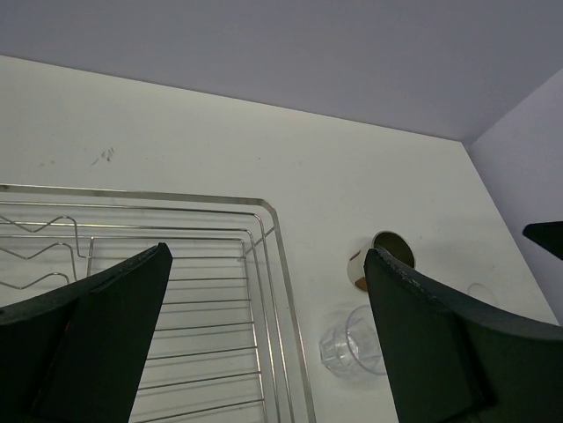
Prompt: What's the distance from my viewpoint to the brown-and-cream cup at (x=395, y=244)? Reply in plain English.
Response: 535 mm, roughly.

Prompt: What's the distance from my viewpoint to the spot at pixel (x=41, y=319)? Reply in plain English.
Response: 72 mm, roughly.

Prompt: What's the distance from my viewpoint to the spot at pixel (x=518, y=207)? Reply in plain English.
Response: 832 mm, roughly.

Prompt: What's the distance from my viewpoint to the spot at pixel (x=479, y=270)? Reply in plain English.
Response: 692 mm, roughly.

Prompt: What's the distance from my viewpoint to the spot at pixel (x=406, y=193)? Reply in plain English.
Response: 727 mm, roughly.

Prompt: What's the distance from my viewpoint to the spot at pixel (x=130, y=36)? Reply in plain English.
Response: 536 mm, roughly.

Prompt: If you measured from the camera, would the spot at pixel (x=356, y=72) or the spot at pixel (x=57, y=153) be closer? Reply in plain English.
Response: That's the spot at pixel (x=57, y=153).

